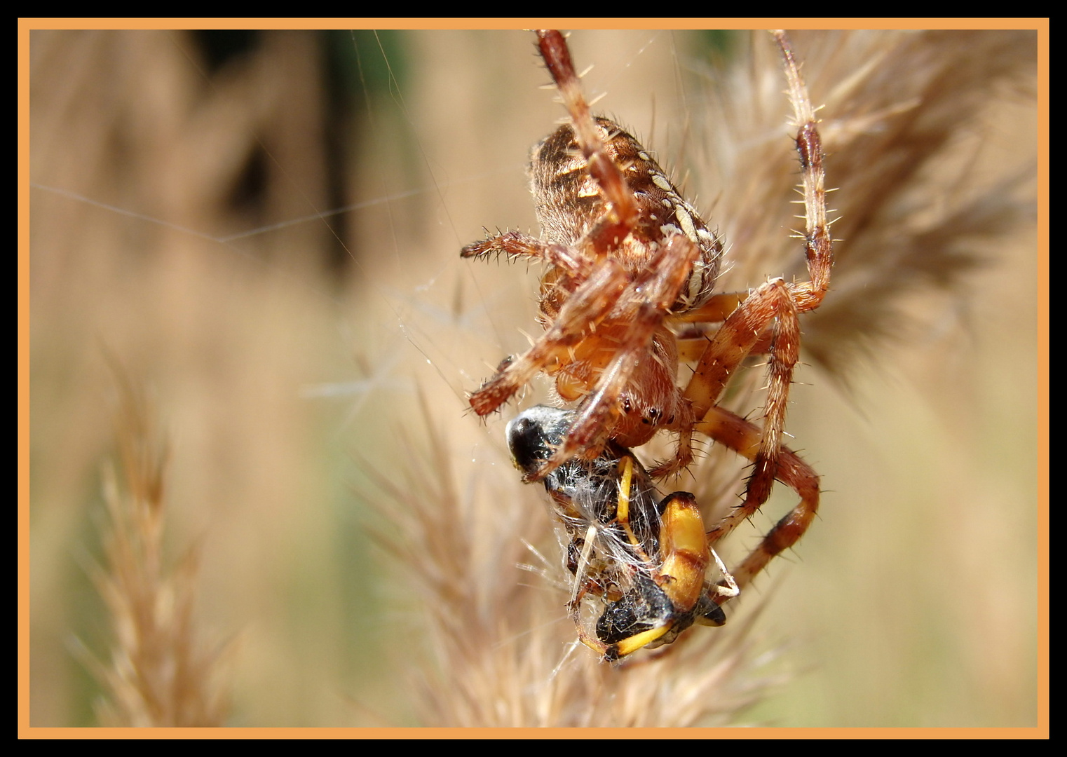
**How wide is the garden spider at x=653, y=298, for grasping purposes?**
2 centimeters

